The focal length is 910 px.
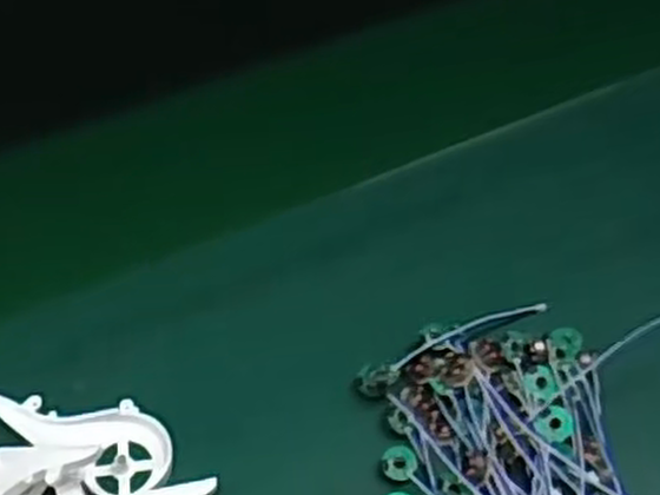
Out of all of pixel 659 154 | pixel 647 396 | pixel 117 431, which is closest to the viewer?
pixel 117 431

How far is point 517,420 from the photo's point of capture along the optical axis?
44.7cm

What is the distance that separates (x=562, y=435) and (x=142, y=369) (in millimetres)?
215

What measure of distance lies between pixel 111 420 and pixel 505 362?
0.201 metres

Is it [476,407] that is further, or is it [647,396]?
[647,396]

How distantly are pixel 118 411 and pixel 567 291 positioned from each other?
256 mm

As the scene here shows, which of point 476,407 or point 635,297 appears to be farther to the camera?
point 635,297

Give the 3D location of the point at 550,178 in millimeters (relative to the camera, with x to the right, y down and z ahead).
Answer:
(136, -43, 571)

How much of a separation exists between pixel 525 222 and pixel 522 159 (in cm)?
4.7

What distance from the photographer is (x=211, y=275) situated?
52.3cm

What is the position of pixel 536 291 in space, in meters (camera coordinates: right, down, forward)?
(0.117, 0.025, 0.525)

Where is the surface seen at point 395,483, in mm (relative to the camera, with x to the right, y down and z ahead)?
(31, 114, 444)

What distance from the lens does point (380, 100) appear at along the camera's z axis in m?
0.916

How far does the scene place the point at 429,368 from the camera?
1.565 ft

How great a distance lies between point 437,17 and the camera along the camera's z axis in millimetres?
888

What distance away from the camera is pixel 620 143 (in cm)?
59.0

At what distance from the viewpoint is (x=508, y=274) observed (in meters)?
0.531

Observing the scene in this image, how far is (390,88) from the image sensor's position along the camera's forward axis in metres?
0.913

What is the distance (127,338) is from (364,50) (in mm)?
497

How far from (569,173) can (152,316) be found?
0.270 metres

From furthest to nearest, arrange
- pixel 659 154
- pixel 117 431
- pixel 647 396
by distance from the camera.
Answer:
pixel 659 154 → pixel 647 396 → pixel 117 431

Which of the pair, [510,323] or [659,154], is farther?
[659,154]

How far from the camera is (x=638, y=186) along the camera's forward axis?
0.569 m
